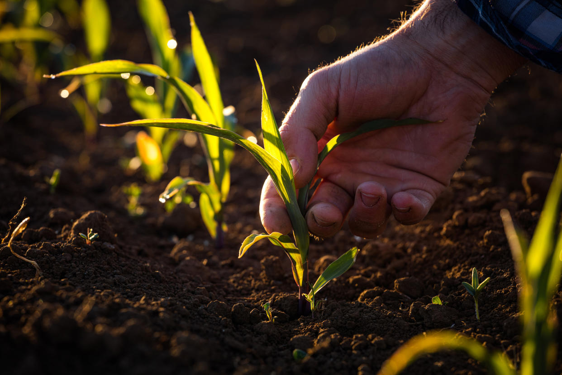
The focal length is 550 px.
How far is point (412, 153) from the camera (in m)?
0.418
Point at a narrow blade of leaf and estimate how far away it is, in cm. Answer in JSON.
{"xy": [113, 69], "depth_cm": 35.5}
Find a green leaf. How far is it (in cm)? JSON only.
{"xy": [251, 147], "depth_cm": 30.7}
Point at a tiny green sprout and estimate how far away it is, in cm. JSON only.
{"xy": [475, 289], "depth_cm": 31.6}
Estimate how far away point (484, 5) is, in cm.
39.2
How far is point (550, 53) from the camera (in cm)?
38.6
